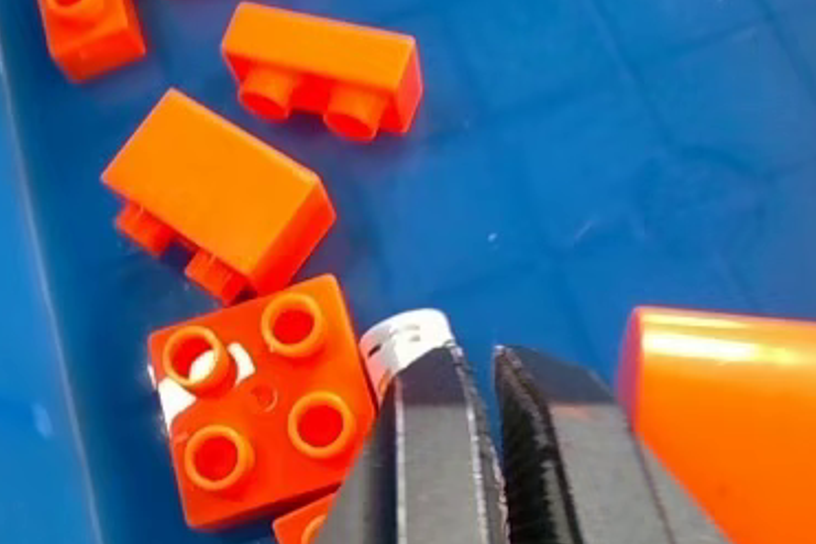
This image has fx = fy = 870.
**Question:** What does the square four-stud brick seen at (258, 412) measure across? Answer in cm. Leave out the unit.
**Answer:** 3.0

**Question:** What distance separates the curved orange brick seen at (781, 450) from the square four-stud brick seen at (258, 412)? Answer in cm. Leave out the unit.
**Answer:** 7.0

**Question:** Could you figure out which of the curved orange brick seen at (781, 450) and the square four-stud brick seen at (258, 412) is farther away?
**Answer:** square four-stud brick

